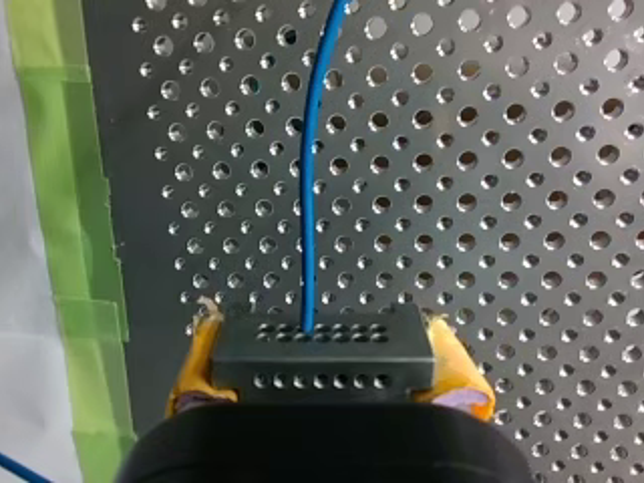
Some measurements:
The perforated tabletop @ (538, 202) and point (614, 278): distance?
The distance is about 5.3 cm.
From this vantage point, how far off is point (290, 306)?
About 32.3 cm from the camera.
Of the connector @ (323, 349) and the perforated tabletop @ (538, 202), which sits deeper in the scene?
It's the perforated tabletop.
how far behind point (288, 377), depth-wise, is point (17, 314)?
24.8 cm, approximately.
